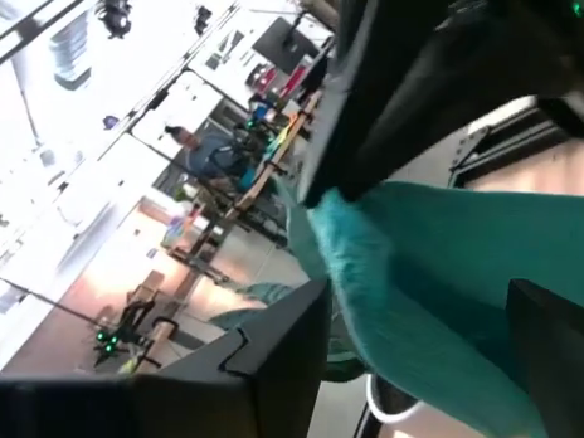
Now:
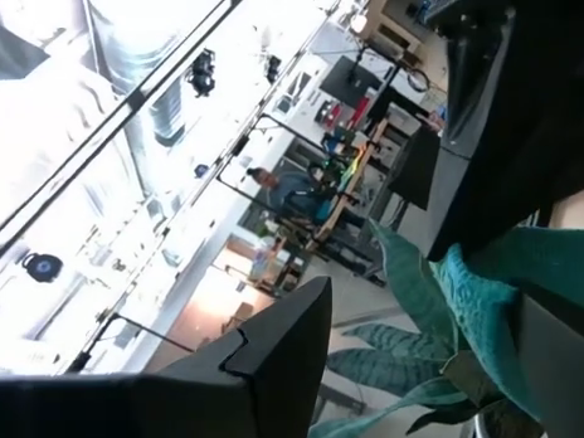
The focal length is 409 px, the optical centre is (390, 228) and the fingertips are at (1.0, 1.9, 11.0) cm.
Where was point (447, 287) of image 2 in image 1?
[323, 236]
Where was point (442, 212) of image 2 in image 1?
[319, 150]
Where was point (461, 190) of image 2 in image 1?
[338, 127]
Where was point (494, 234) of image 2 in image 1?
[372, 182]
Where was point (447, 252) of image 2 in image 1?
[324, 198]
